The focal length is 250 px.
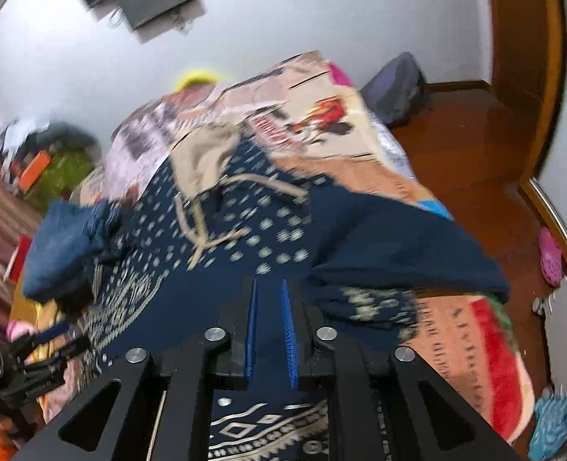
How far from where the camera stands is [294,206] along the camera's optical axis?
0.938ft

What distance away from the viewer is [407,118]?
120.9 cm

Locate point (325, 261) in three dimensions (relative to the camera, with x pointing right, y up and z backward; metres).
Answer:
(0.039, -0.029, -0.232)

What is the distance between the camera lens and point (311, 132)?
507 mm

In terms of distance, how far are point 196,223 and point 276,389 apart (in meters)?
0.24

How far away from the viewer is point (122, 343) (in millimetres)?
254

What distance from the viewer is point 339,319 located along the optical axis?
19.6 centimetres

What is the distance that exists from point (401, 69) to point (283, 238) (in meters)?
1.31

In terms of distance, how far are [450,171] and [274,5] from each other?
1.22 m

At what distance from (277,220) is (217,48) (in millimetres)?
1336

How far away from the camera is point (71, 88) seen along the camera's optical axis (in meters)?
1.02

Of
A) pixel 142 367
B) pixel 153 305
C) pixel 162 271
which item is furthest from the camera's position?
pixel 162 271

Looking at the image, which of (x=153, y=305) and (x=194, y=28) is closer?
(x=153, y=305)

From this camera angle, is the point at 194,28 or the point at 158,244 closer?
the point at 158,244

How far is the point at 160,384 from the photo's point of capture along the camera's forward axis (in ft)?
0.21

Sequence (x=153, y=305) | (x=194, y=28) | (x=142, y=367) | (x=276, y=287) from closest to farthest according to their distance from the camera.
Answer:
(x=142, y=367)
(x=276, y=287)
(x=153, y=305)
(x=194, y=28)

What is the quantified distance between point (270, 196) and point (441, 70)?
6.086 feet

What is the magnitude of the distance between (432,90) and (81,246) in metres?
2.04

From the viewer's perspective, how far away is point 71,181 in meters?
1.24

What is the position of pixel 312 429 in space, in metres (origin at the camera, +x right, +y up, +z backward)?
(0.025, -0.148, -0.145)

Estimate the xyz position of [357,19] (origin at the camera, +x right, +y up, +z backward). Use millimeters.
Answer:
(454, 1191, -1026)

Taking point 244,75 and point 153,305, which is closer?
point 153,305

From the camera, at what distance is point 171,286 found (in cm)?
28.6
